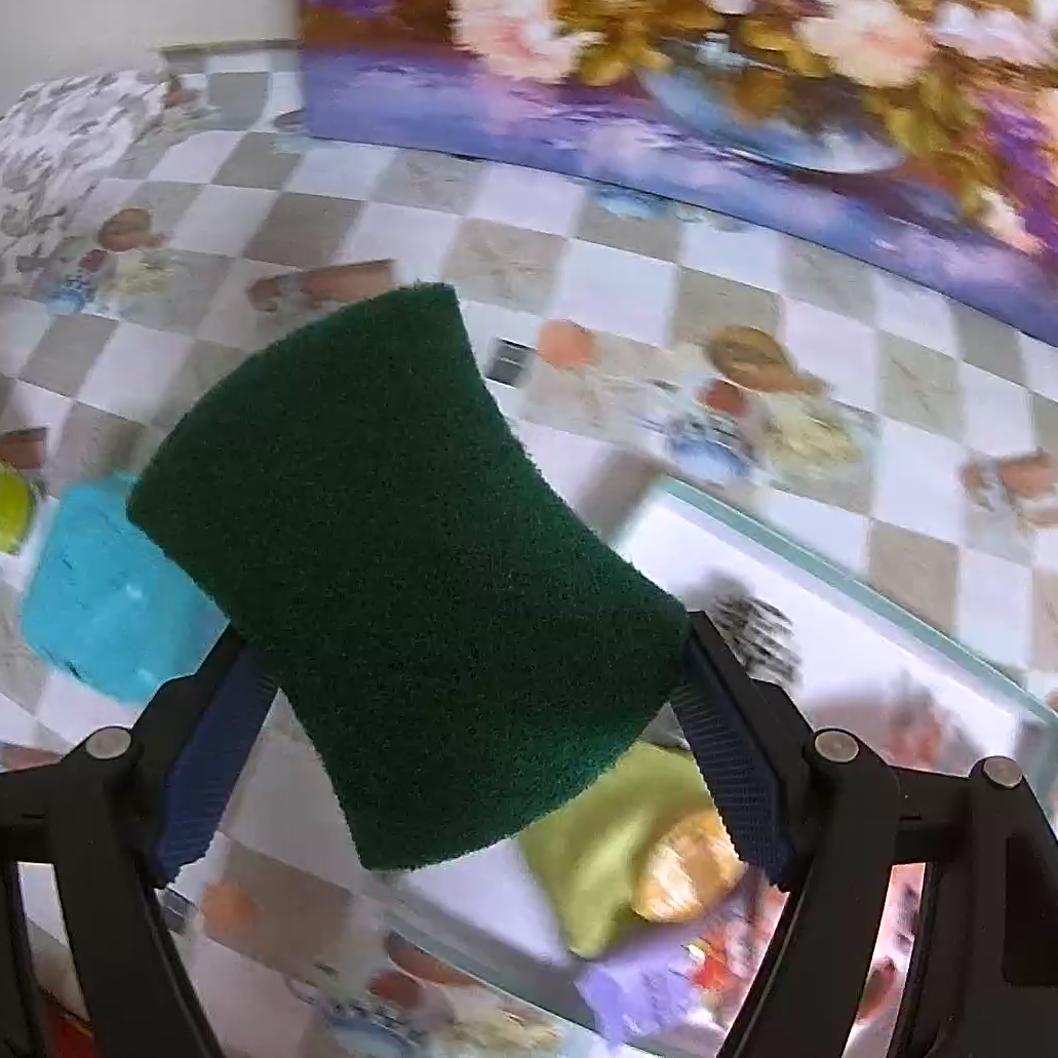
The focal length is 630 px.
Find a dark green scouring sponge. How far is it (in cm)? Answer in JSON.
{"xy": [403, 577], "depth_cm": 9.7}
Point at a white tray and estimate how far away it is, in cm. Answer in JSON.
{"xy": [855, 597], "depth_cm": 25.1}
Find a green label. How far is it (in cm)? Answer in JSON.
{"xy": [4, 511], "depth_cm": 27.6}
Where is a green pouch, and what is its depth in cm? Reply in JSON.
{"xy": [624, 844], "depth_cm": 19.7}
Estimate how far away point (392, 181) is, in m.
0.393
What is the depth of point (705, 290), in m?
0.343
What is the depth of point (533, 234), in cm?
36.6
